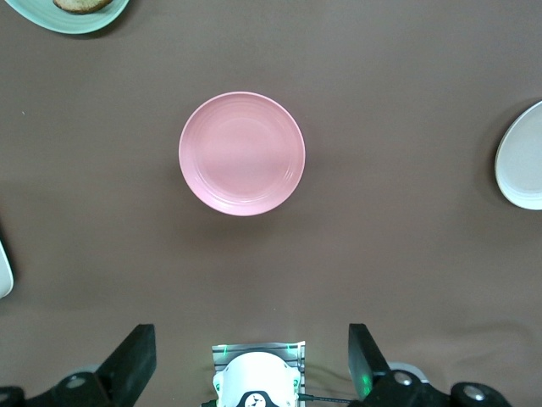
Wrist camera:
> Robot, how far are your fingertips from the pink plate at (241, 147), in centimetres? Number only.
40.3
